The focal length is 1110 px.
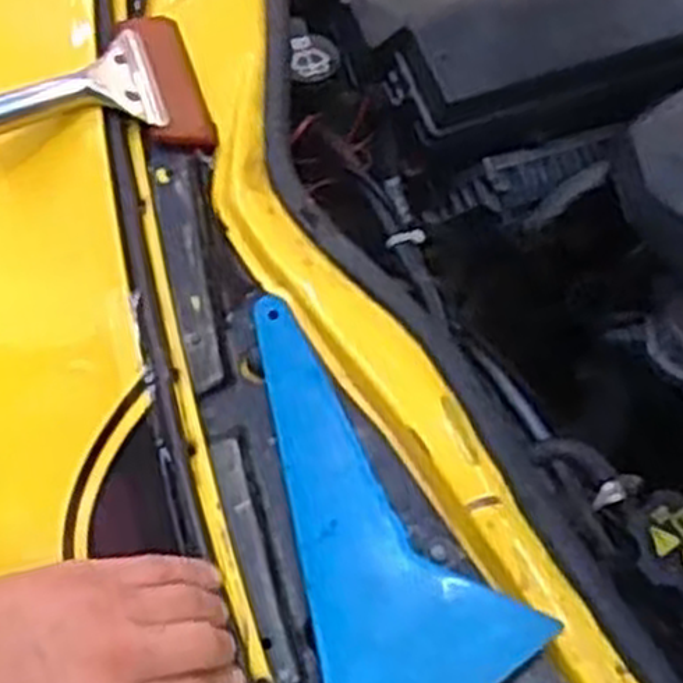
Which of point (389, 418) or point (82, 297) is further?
point (82, 297)

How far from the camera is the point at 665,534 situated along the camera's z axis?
2.108 ft

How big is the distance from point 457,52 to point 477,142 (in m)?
0.094

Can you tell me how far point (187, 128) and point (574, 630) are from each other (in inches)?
15.95

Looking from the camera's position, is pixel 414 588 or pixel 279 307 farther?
pixel 279 307

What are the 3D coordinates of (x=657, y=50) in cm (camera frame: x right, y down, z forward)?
(23.6, -21.8, 82.8)

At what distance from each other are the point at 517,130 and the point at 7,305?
121.0 centimetres

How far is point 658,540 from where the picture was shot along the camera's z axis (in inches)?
25.28

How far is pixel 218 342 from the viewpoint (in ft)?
2.310

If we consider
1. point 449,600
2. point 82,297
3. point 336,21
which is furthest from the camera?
point 82,297

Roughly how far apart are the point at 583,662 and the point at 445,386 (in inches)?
6.50

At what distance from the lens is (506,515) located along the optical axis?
2.082 ft

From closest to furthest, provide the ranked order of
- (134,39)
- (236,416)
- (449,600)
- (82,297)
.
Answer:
(449,600) < (236,416) < (134,39) < (82,297)

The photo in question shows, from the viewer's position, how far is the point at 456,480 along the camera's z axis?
2.151 feet

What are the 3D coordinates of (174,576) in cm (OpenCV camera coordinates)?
(-8.5, 11.7, 57.5)

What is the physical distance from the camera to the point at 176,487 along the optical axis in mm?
652

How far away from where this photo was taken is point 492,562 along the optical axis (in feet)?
2.075

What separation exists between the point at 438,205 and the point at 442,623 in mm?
407

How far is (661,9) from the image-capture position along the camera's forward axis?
81.8cm

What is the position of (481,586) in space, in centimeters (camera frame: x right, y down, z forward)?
(7.5, 13.0, 62.8)

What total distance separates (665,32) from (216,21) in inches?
13.13

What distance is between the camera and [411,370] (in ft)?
2.242

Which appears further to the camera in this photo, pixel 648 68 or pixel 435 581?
pixel 648 68
